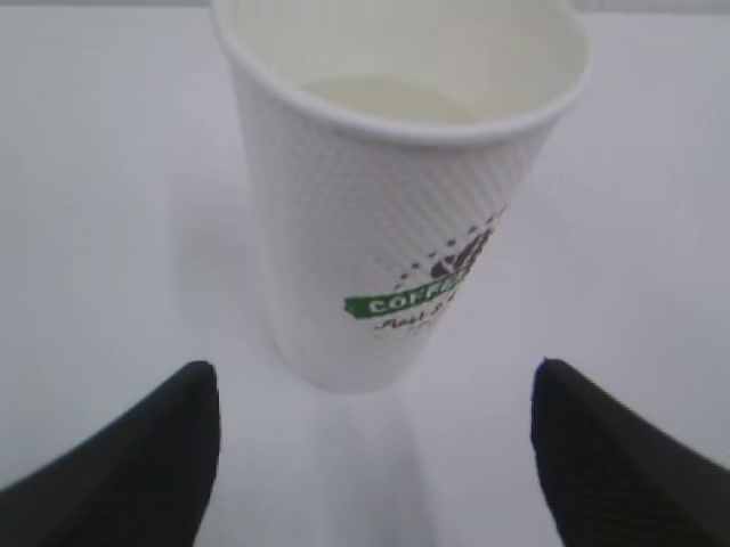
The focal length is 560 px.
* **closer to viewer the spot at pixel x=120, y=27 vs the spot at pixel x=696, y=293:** the spot at pixel x=696, y=293
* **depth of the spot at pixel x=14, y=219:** 0.23 meters
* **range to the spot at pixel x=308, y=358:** 0.18 meters
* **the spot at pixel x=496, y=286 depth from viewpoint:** 0.24 meters
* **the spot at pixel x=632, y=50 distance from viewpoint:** 0.42 meters
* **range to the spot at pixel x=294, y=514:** 0.17 meters
